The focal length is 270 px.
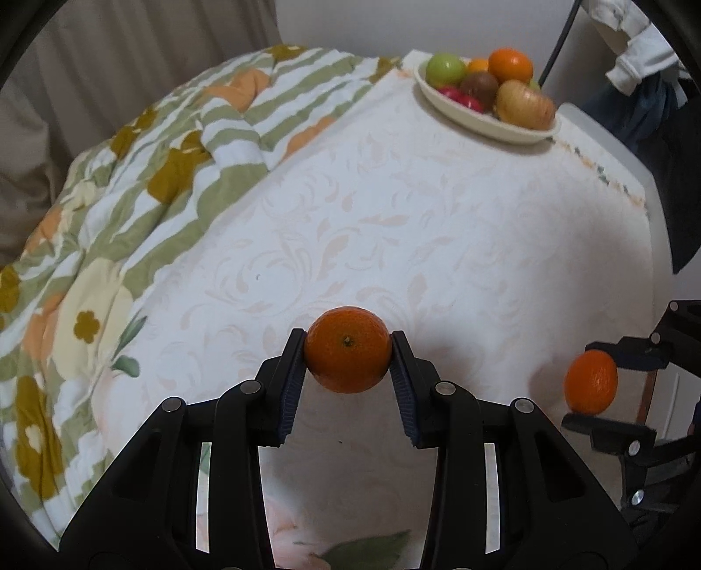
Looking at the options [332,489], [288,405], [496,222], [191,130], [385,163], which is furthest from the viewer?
[191,130]

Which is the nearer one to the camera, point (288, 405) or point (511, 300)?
point (288, 405)

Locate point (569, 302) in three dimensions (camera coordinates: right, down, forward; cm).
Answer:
(17.7, 2.7, 16.1)

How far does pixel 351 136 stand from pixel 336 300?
166 mm

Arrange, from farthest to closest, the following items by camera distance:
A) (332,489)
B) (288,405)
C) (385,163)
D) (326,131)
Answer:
(326,131), (385,163), (332,489), (288,405)

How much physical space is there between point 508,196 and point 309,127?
42.3cm

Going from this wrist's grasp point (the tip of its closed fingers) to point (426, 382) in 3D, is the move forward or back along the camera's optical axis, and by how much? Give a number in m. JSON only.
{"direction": "back", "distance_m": 0.048}

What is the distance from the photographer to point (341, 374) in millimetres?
95

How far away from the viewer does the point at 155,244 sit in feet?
1.357

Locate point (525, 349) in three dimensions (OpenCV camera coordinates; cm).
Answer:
(12.1, 5.5, 15.0)

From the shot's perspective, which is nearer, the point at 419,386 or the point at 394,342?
the point at 419,386

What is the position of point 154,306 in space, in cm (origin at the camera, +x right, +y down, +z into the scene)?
(-15.6, 3.1, 17.5)

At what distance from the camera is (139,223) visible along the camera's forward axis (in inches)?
16.41

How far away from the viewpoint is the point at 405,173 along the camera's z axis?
0.218 metres

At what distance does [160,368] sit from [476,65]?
0.469 metres

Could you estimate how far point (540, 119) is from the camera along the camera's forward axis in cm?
19.4

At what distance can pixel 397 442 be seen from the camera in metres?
0.132

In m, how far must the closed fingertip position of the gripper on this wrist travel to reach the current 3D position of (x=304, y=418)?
0.060

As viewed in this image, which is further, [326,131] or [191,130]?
[191,130]

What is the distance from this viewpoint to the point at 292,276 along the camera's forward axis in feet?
0.592

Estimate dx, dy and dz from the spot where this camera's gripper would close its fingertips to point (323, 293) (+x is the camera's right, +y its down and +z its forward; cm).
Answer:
(-1.6, -1.8, 4.4)

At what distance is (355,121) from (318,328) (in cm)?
23.5

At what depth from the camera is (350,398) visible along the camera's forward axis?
0.477 ft

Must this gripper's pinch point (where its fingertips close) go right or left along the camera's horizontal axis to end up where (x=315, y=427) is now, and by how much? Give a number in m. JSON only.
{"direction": "left", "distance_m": 0.019}

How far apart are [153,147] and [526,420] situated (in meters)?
0.841

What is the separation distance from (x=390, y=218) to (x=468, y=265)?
0.067 m

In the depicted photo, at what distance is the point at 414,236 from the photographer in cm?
19.0
